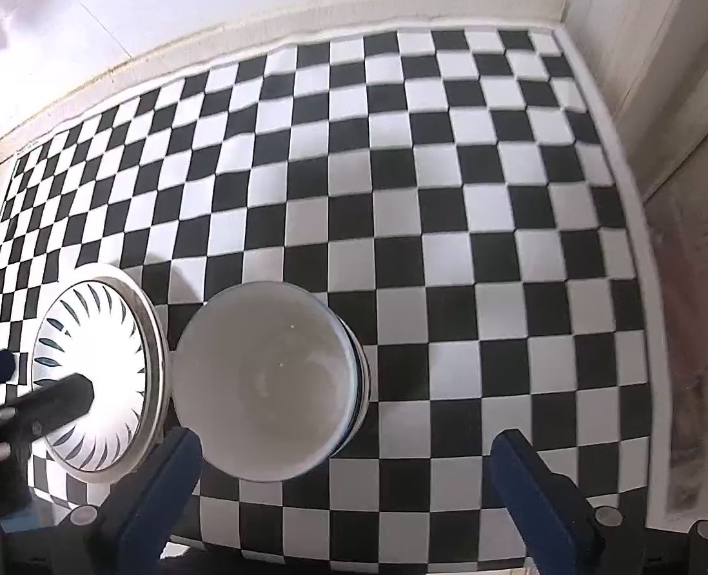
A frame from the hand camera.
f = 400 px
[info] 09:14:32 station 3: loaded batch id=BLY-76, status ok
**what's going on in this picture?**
a gripper is over a black and white checkered surface with a pale bowl and a round dish with leaf-like marks next to it.

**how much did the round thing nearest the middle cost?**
can't tell from a photo

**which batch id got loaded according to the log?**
BLY-76

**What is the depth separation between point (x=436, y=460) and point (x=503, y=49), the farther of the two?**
93 mm.

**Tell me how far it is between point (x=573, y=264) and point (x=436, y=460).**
198 mm.

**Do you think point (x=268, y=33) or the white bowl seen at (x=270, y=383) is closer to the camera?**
The white bowl seen at (x=270, y=383).

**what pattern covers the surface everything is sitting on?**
black and white checks

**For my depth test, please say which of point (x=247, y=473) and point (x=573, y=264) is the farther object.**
Point (x=573, y=264).

